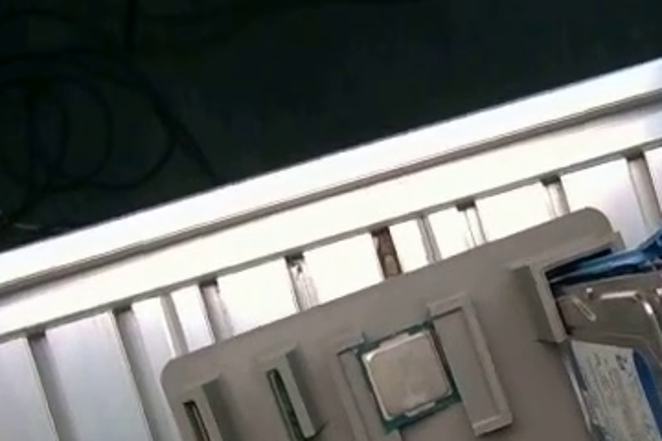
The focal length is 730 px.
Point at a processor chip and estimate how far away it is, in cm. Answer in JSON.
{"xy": [407, 373], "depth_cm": 30.6}
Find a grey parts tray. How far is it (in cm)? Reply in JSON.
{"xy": [390, 438], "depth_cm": 30.6}
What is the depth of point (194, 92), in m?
1.103
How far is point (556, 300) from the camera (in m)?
0.283
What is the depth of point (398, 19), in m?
1.110
